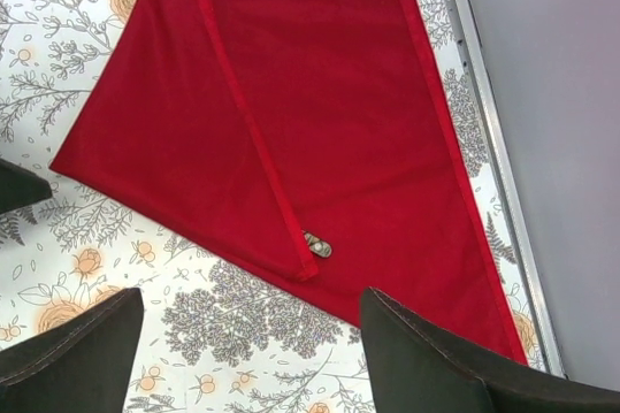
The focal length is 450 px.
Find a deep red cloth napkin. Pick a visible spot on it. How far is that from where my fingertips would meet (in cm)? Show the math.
Where the fingertips would meet: pixel (249, 299), depth ~ 14.9 cm
Deep red cloth napkin: pixel (267, 106), depth ~ 36.1 cm
Ahead = object depth - fingertip depth = 36.1 - 14.9 = 21.2 cm
Right of the fingertips ~ 1.2 cm
Down from the fingertips ~ -12.7 cm
Distance = sqrt(ahead**2 + right**2 + down**2) = sqrt(21.2**2 + 1.2**2 + (-12.7)**2) = 24.7 cm
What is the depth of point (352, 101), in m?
0.365
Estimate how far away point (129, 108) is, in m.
0.354
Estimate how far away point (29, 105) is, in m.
0.350
